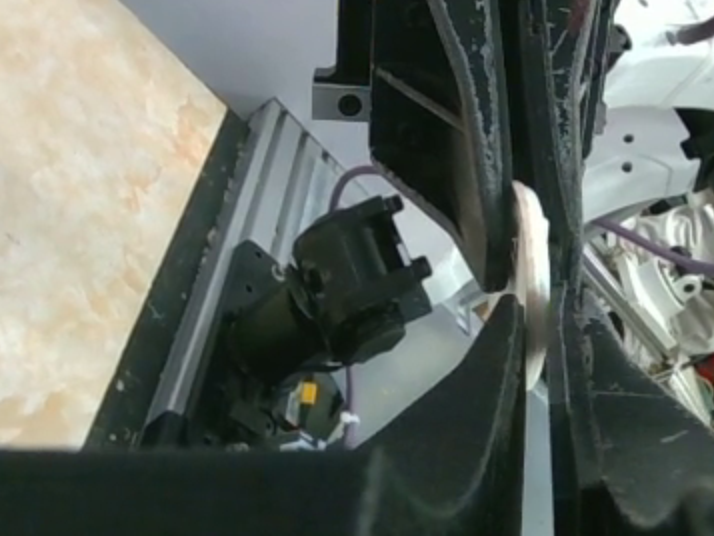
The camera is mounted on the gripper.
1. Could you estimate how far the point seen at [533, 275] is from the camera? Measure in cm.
14.8 cm
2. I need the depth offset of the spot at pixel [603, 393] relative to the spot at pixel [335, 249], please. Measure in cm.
-44.7 cm
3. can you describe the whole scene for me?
black gripper fingers come in from the top and bottom of the view, with a thin pale object between them. to the left there's a mottled cream surface with a dark edge, next to a silver metal rail and some black robot-like hardware. the right side is cluttered with white parts, cables and other bits.
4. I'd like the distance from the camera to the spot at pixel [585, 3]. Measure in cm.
17.6 cm
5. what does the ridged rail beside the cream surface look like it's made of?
it looks like silvery metal, probably aluminium.
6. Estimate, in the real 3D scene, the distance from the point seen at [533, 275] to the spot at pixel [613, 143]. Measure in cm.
40.1 cm
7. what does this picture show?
a close-up from a robot's gripper with a thin pale item between its black fingers, beside a cream tabletop and some black machinery.
